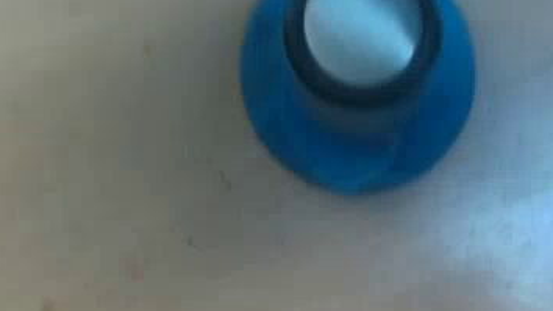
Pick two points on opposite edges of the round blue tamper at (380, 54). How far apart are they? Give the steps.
Physical size: about 5.0 cm
Edge pixels: (260, 135), (455, 5)
Size in pixels = sqrt((455 - 260)^2 + (135 - 5)^2) = 234 px
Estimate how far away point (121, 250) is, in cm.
21.5
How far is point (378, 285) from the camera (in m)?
0.217
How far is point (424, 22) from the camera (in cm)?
14.3
